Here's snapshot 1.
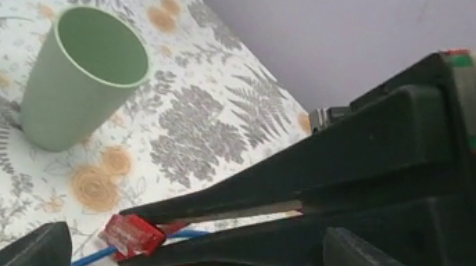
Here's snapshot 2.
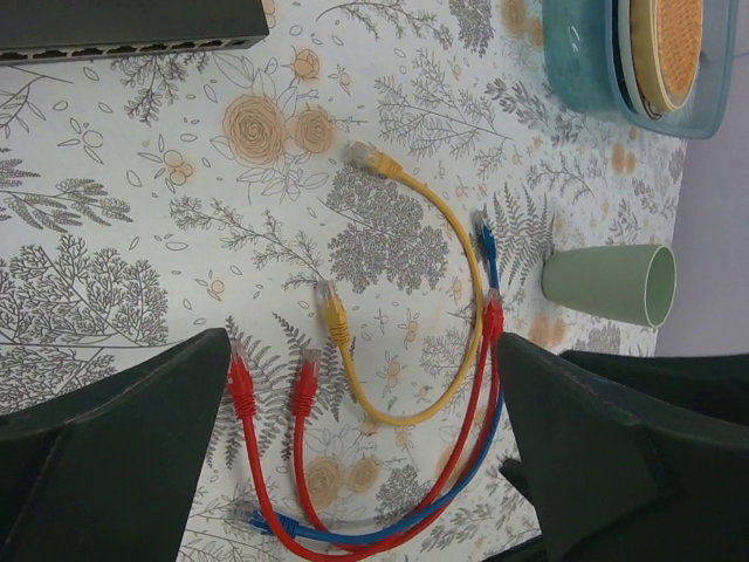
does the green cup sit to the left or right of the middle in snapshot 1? left
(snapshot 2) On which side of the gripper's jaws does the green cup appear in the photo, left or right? right
